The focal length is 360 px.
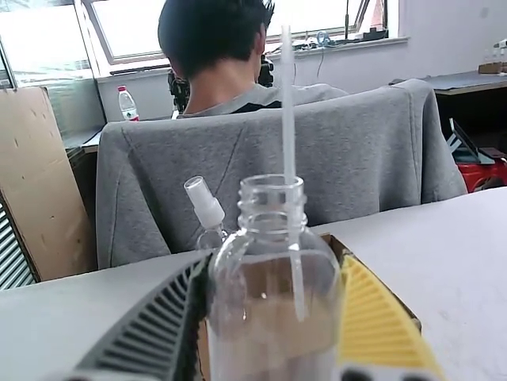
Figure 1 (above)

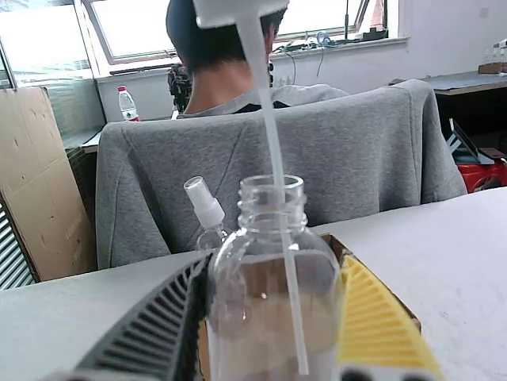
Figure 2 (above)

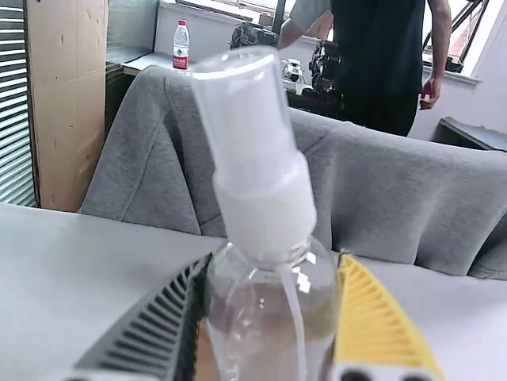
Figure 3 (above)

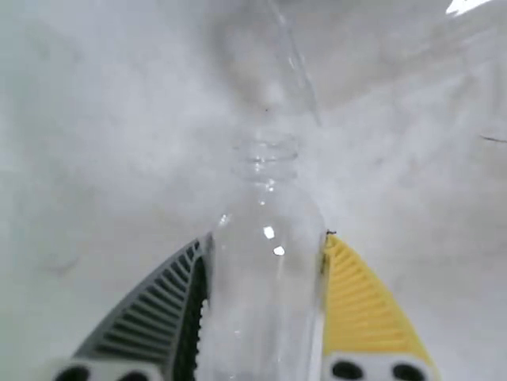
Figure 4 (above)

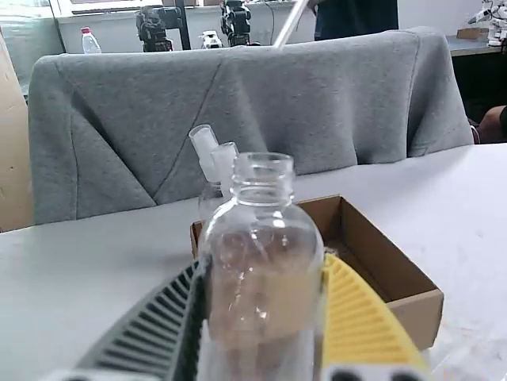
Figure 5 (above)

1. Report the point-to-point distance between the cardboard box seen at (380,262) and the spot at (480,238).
Straight line: 0.140 meters.
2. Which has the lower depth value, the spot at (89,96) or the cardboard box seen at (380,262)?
Closer: the cardboard box seen at (380,262)
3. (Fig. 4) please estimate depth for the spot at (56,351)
0.171 meters or so.
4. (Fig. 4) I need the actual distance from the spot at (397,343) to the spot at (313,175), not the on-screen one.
Roughly 0.070 meters in a straight line.
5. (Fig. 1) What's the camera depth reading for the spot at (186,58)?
It's roughly 0.560 meters from the lens.
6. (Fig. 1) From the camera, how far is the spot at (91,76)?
Maybe 1.491 meters.
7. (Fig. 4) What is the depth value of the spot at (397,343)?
The depth is 0.092 meters.
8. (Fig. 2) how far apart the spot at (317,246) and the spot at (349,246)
0.362 meters or so.
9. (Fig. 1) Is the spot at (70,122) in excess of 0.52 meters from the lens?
Yes.
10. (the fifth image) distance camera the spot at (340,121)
The camera is 0.443 meters from the spot at (340,121).
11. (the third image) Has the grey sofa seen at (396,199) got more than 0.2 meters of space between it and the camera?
Yes.
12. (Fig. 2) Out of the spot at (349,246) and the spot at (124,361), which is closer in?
Going with the spot at (124,361).
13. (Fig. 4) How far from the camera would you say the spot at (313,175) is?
Depth: 0.144 meters.
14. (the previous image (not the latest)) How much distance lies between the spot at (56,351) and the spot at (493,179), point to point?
About 0.204 meters apart.
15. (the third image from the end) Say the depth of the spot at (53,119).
It's roughly 0.795 meters from the lens.
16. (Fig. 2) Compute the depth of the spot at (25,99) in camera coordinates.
Depth: 0.883 meters.
